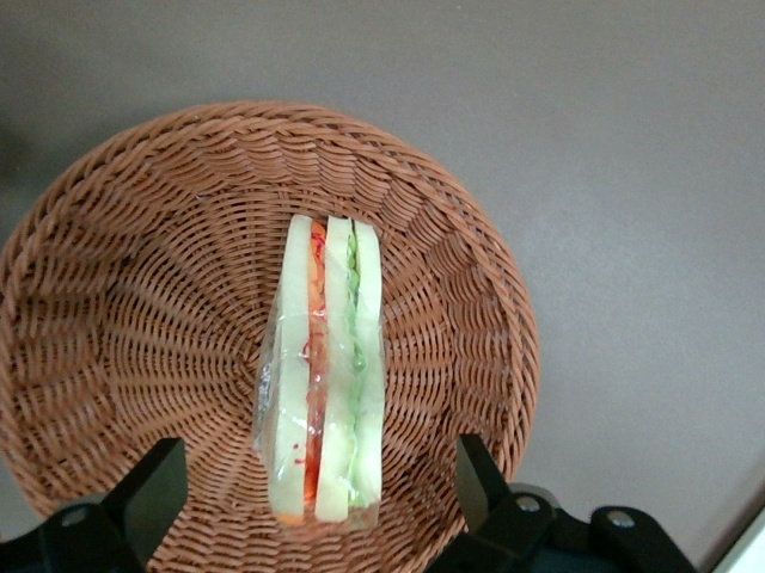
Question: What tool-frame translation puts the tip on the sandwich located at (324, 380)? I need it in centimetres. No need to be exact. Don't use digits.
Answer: One centimetre to the left / one centimetre up / four centimetres forward.

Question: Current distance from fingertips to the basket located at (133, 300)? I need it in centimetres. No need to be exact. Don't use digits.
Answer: Nineteen centimetres.

